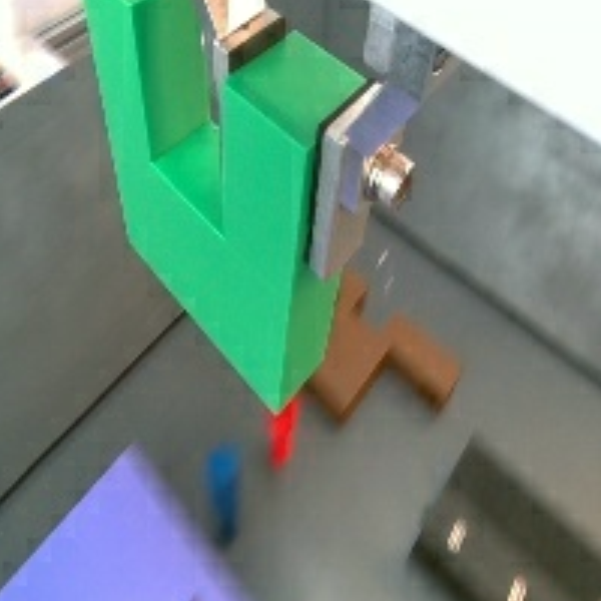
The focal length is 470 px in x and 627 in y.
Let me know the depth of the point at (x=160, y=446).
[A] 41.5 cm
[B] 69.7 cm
A

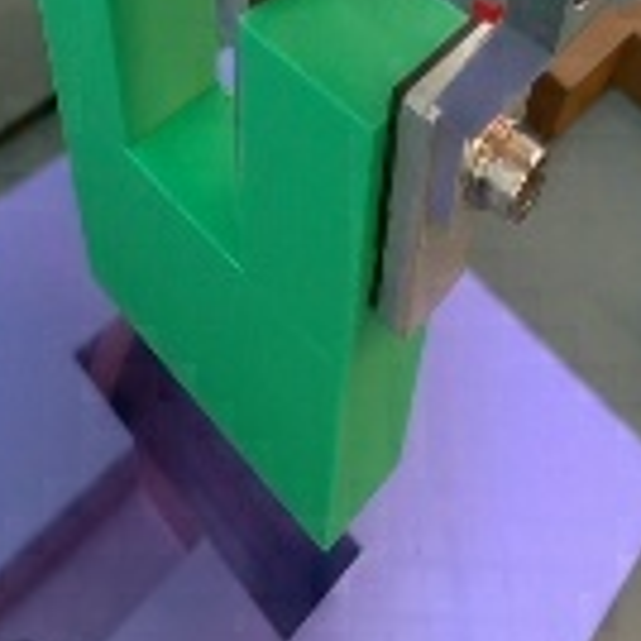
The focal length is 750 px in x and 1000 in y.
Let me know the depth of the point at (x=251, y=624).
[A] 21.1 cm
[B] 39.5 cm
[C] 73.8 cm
A

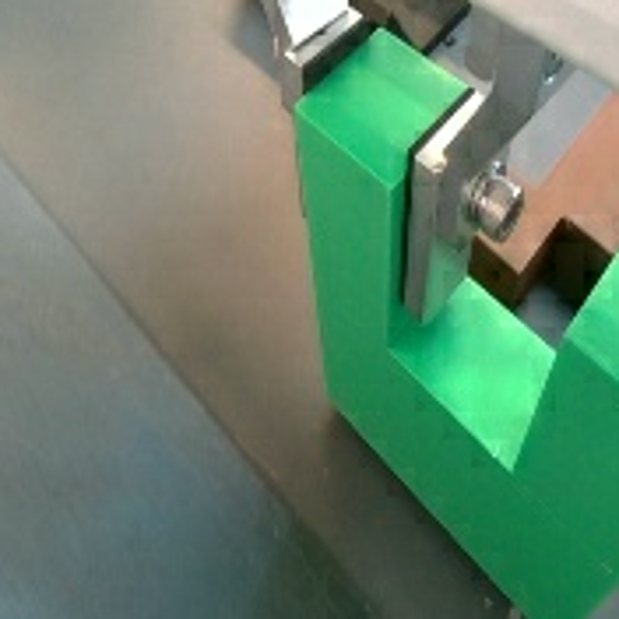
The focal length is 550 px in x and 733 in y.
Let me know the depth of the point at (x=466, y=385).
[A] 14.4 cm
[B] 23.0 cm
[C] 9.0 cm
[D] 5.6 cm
A

